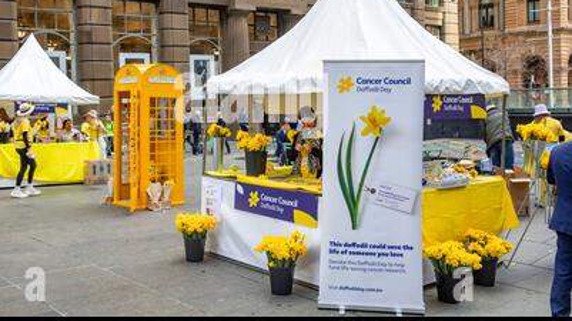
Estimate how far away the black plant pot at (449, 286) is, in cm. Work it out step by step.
Edge pixels: (448, 272), (448, 303)
Physical size ≈ 31.1 cm
Size in the image = 303 - 272 = 31 px
Focal length ≈ 640 px
Distance from the camera = focal length * physical size / size in the image = 640 * 31.1 / 31 = 642.1 cm
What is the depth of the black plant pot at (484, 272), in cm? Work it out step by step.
Edge pixels: (487, 257), (487, 287)
Physical size ≈ 31.9 cm
Size in the image = 287 - 257 = 30 px
Distance from the camera = focal length * physical size / size in the image = 640 * 31.9 / 30 = 680.5 cm
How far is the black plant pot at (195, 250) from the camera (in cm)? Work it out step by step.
Edge pixels: (194, 236), (194, 262)
Physical size ≈ 33.0 cm
Size in the image = 262 - 236 = 26 px
Distance from the camera = focal length * physical size / size in the image = 640 * 33.0 / 26 = 812.3 cm
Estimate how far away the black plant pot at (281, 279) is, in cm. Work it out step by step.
Edge pixels: (281, 266), (281, 295)
Physical size ≈ 30.7 cm
Size in the image = 295 - 266 = 29 px
Distance from the camera = focal length * physical size / size in the image = 640 * 30.7 / 29 = 677.5 cm
